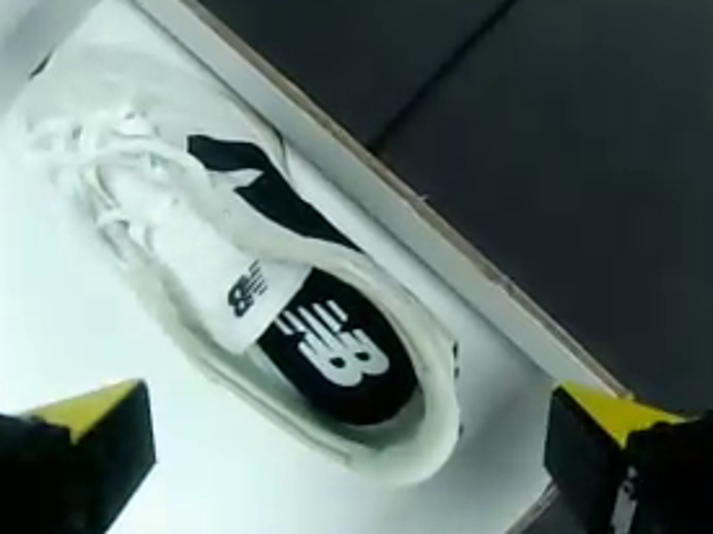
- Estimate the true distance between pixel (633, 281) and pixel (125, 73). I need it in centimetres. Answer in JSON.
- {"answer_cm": 32.4}
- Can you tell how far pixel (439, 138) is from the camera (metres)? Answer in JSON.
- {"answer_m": 0.315}
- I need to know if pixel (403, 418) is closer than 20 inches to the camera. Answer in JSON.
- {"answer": true}
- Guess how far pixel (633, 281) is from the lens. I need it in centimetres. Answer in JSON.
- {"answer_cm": 31.9}
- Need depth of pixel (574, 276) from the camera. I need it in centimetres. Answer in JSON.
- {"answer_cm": 31.8}
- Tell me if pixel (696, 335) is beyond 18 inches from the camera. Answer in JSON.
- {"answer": false}
